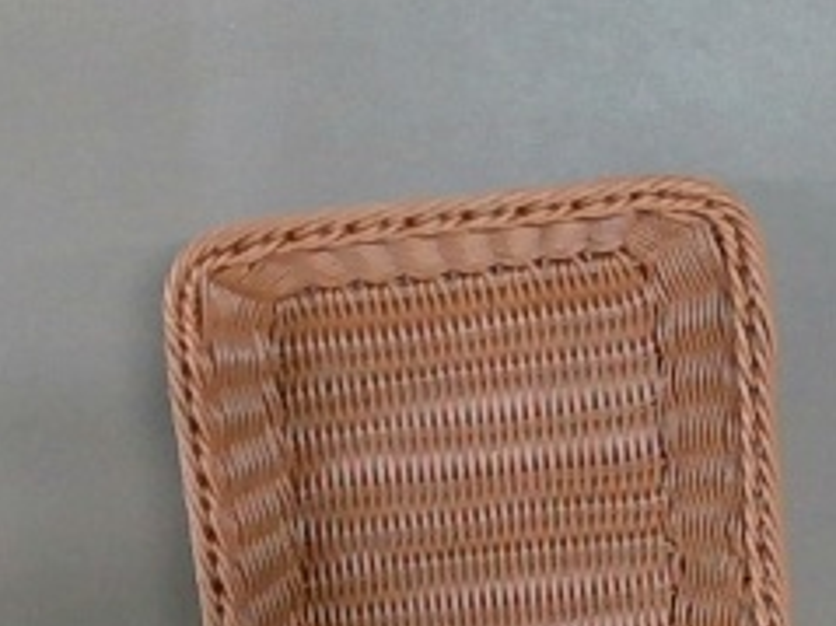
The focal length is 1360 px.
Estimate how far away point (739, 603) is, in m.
0.576
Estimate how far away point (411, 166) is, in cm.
59.2
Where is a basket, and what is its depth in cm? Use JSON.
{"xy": [473, 421], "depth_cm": 60.9}
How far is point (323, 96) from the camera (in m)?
0.588
